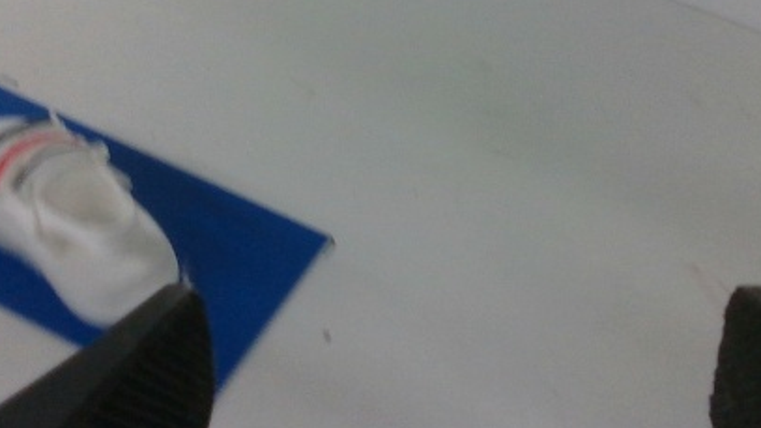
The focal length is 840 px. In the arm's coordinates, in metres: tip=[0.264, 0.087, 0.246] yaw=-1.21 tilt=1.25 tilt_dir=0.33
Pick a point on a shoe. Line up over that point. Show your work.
Shoe: at (58, 215)
Where the gripper would land: below the picture
Offset right in the picture ≈ -0.139 m
Offset up in the picture ≈ 0.167 m
Picture right, in the arm's axes = (cos(yaw), sin(yaw)) = (cos(-1.21), sin(-1.21)) = (0.353, -0.936)
Picture up, in the arm's axes = (-sin(yaw), cos(yaw)) = (0.936, 0.353)
Move = offset right × picture right + offset up × picture up = -0.139 × (0.353, -0.936) + 0.167 × (0.936, 0.353) = (0.107, 0.189) m
Target = tip + move = (0.264, 0.087) + (0.107, 0.189) = (0.371, 0.276) m
Distance to move = √(0.107² + 0.189²) = 0.217 m
Lined up to begin with (within 0.02 m)? 0.217 ≥ 0.02, so no
